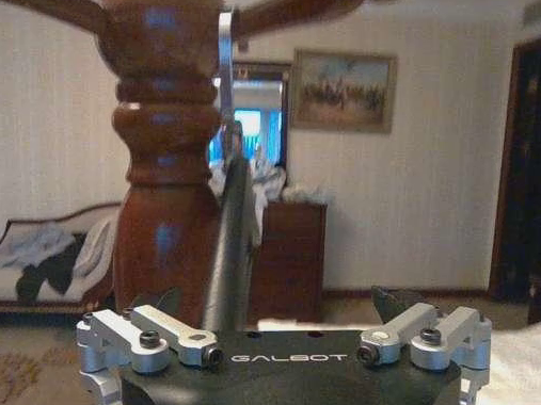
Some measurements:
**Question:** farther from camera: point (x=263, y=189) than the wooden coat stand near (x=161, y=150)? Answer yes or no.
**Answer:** yes

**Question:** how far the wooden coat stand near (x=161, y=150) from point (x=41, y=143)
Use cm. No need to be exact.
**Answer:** About 334cm, straight-line.

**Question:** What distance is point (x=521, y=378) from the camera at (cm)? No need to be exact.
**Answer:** That's 128cm.

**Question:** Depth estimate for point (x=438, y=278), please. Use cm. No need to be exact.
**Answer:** Close to 364cm.

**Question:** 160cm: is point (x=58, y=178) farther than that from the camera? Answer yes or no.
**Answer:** yes

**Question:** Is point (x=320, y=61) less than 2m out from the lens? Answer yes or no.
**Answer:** no

